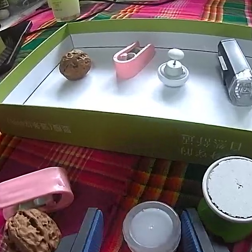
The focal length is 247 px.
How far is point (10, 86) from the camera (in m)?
0.192
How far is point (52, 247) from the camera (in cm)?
11.1
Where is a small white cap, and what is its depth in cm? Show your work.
Position in the image: (151, 235)
Edges: (122, 232), (181, 232)
Apparent size = 181 - 122 = 59 px
Real size ≈ 2.7 cm
Distance from the camera = focal length * real size / apparent size = 247 * 2.7 / 59 = 11.3 cm
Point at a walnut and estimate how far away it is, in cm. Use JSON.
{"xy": [31, 235], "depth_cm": 10.6}
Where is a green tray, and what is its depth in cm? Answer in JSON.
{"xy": [141, 141], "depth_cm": 14.3}
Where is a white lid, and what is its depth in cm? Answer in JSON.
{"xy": [237, 189], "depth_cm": 10.1}
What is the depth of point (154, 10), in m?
0.331
